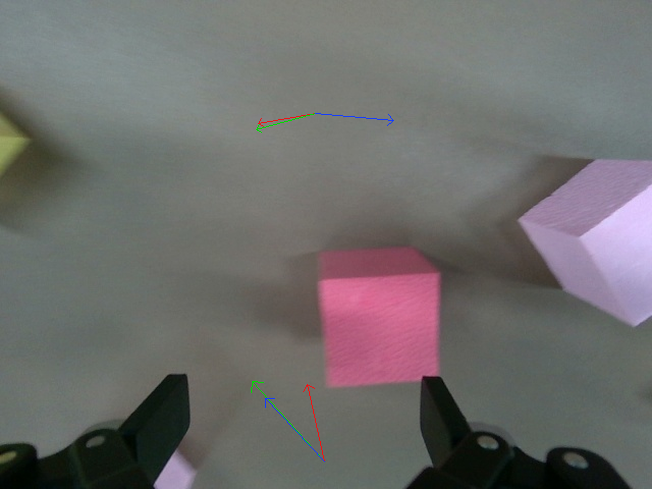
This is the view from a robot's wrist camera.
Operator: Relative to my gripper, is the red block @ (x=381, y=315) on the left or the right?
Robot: Right
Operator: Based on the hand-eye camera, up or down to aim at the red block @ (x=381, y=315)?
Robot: Up
